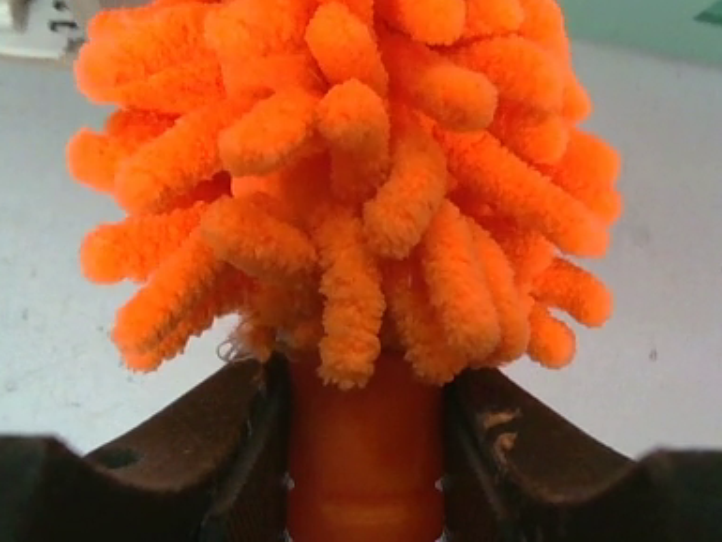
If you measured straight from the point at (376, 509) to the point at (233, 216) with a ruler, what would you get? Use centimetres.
Approximately 4.6 centimetres
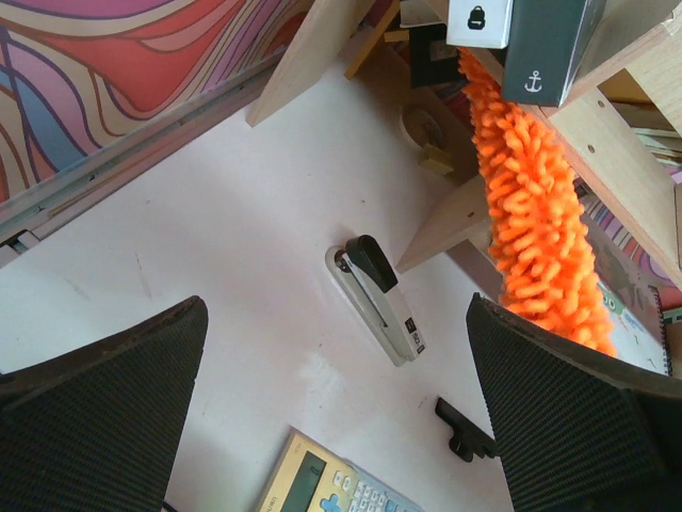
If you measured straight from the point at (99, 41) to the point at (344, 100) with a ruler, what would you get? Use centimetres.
Approximately 34.3 centimetres
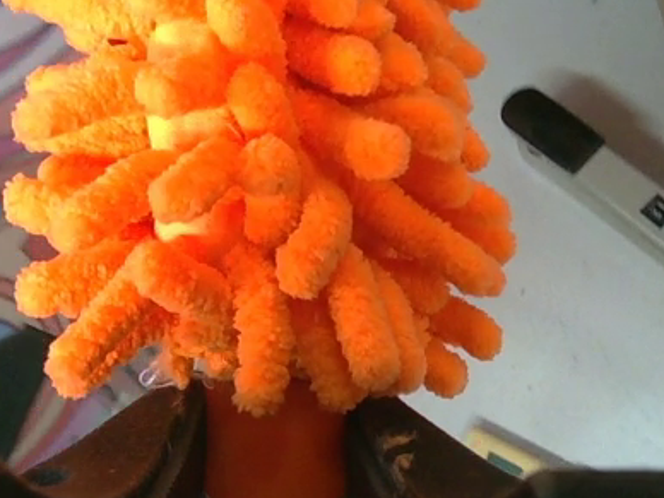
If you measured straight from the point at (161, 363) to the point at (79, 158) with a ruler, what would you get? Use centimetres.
Approximately 3.5 centimetres
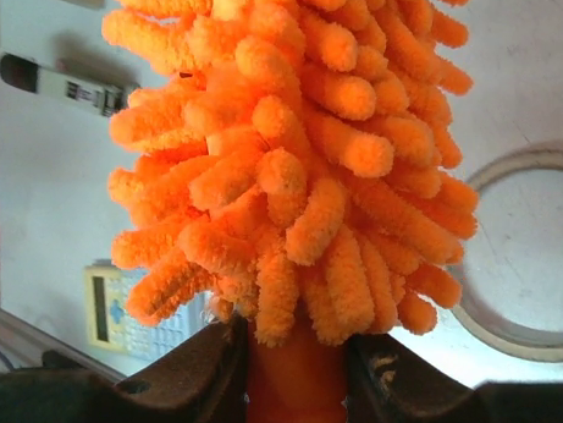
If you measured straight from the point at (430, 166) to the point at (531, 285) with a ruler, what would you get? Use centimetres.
Approximately 13.7 centimetres
